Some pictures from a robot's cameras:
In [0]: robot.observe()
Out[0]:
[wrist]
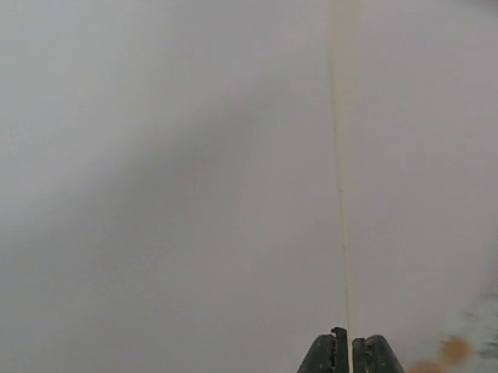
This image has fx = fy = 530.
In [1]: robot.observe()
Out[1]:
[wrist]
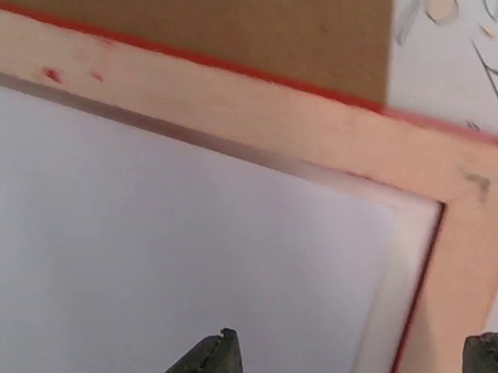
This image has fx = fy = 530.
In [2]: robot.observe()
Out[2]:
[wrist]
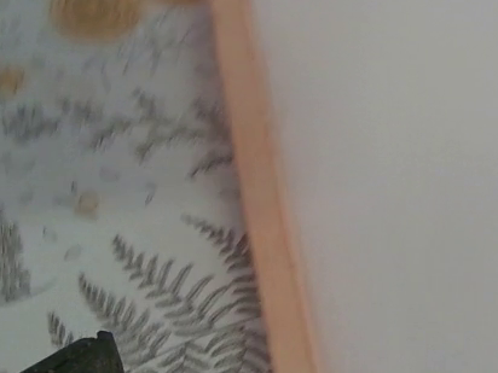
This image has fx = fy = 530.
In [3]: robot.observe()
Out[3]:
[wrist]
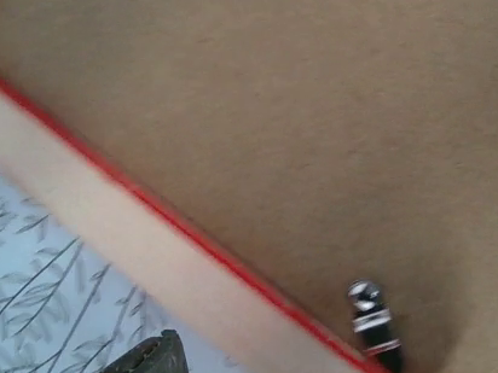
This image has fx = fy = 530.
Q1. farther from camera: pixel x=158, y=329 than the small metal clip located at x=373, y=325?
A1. yep

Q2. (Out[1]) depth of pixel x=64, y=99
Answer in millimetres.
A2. about 167 mm

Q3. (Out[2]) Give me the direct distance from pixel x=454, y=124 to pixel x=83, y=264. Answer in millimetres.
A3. about 179 mm

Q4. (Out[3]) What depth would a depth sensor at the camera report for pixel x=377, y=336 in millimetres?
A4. about 117 mm

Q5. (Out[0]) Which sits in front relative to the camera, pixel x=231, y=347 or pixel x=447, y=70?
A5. pixel x=447, y=70

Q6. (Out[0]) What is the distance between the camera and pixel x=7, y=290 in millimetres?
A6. about 297 mm

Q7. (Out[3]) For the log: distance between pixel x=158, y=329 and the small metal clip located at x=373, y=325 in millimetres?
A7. about 57 mm

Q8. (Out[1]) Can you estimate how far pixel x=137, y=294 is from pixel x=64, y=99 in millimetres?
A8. about 63 mm

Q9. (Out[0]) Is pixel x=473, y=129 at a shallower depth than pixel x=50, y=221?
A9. nope

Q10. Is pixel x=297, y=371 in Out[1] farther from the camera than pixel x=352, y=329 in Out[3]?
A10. yep

